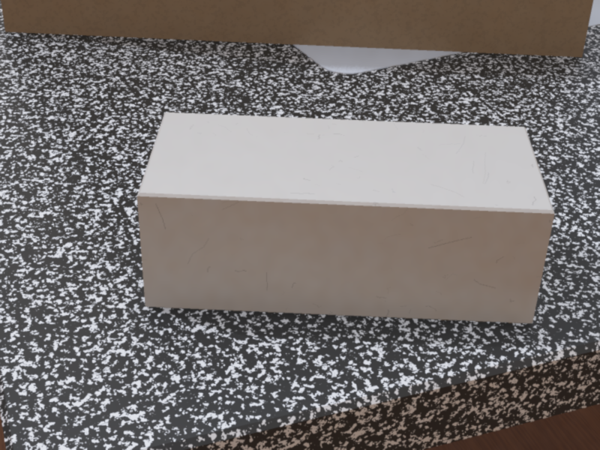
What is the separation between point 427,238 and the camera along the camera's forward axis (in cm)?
30.3

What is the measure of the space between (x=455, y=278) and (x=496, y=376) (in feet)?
0.108

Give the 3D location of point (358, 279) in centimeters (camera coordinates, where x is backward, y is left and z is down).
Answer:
(-31.2, -1.9, 1.7)

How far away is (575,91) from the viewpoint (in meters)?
0.471

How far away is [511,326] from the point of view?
1.047ft

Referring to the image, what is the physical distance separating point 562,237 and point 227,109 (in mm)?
163

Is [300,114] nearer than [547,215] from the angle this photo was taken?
No

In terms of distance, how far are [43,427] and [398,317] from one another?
117mm

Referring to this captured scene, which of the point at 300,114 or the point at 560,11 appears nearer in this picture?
the point at 300,114

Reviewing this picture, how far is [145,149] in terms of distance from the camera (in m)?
0.411

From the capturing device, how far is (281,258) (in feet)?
1.012

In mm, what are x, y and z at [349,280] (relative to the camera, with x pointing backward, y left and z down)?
(-312, -16, 18)

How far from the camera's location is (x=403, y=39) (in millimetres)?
503

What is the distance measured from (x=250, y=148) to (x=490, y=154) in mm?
80

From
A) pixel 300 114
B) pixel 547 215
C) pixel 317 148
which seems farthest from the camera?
pixel 300 114

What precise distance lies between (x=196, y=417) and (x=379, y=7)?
27.9 cm

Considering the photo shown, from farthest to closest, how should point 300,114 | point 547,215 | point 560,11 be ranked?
point 560,11 > point 300,114 > point 547,215

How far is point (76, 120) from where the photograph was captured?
1.415 feet

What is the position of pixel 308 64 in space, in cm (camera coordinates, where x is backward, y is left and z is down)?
(-48.8, -0.4, -8.0)

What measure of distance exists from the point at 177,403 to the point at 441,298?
9.1 centimetres

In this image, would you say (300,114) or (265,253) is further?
(300,114)

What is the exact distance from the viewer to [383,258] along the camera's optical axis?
0.307 metres

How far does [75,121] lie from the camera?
0.430m
